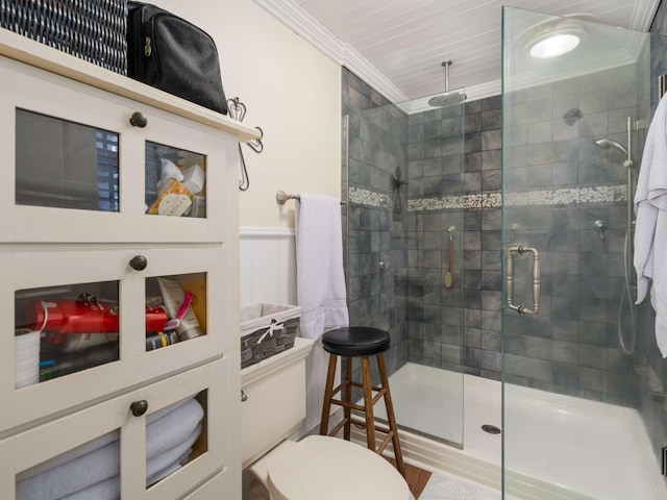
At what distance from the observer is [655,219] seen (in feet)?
4.08

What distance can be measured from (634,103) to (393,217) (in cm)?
127

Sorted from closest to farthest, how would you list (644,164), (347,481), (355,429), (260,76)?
(347,481) < (644,164) < (260,76) < (355,429)

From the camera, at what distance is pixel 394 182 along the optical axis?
2256mm

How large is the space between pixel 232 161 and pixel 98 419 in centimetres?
62

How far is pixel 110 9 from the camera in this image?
0.68m

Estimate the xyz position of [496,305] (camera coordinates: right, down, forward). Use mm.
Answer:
(1220, 417, 2541)

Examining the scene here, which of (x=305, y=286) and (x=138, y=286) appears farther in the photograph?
(x=305, y=286)

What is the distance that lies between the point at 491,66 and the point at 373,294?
1.74m

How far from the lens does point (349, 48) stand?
2096mm

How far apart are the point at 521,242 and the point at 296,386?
111cm

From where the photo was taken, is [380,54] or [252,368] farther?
[380,54]

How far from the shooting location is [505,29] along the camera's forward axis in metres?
1.30

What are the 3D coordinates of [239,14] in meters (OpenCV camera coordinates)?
(-0.41, -1.02, 1.47)

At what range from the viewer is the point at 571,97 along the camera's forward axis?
1.43m

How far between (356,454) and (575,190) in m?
1.39

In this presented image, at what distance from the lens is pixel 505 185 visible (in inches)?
52.8

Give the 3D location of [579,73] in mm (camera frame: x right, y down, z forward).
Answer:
(1038, -744, 1430)

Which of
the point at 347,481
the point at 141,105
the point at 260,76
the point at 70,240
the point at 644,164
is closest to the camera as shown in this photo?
the point at 70,240

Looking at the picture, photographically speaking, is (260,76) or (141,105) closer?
(141,105)

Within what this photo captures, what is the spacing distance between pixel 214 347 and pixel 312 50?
1.74m

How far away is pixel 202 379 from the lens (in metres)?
0.79

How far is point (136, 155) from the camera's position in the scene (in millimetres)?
662
